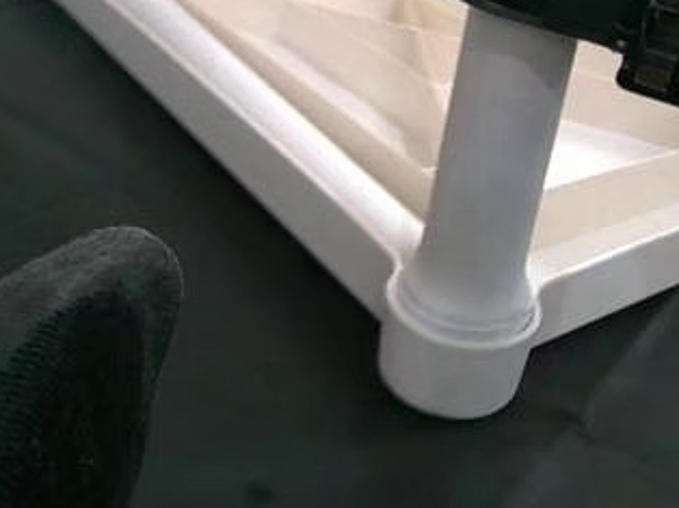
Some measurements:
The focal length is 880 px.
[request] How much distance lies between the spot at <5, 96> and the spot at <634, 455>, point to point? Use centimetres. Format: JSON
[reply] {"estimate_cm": 37.9}
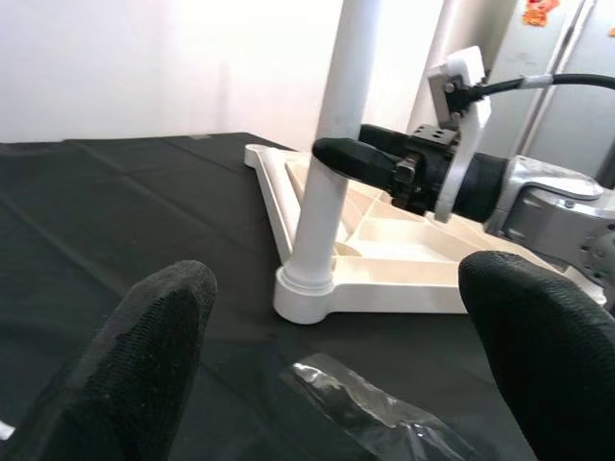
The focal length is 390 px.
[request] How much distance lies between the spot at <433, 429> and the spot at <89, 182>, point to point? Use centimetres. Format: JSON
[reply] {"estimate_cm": 50.2}
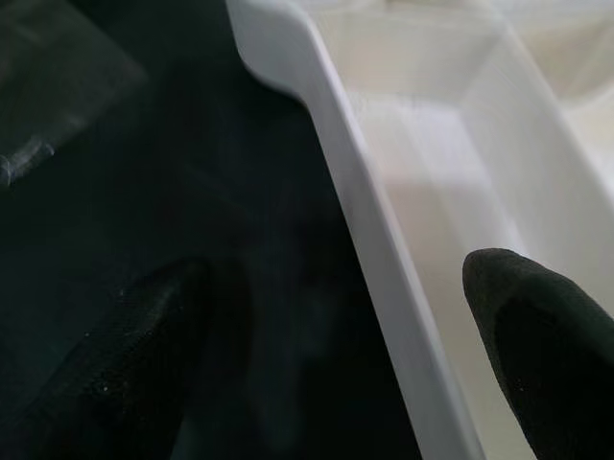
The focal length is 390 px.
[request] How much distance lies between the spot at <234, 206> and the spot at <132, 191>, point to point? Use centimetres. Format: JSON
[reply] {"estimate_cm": 3.3}
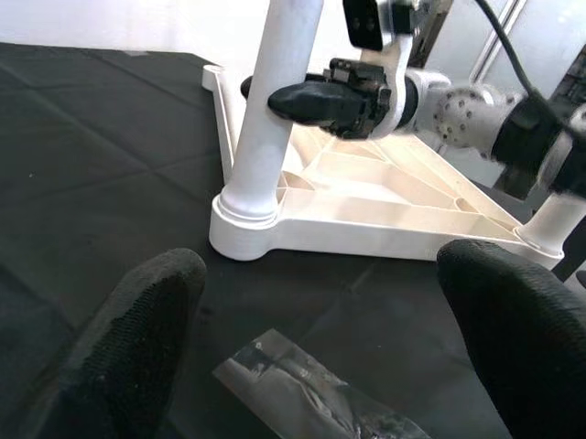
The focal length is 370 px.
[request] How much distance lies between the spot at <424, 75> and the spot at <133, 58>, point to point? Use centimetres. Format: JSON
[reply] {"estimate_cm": 66.4}
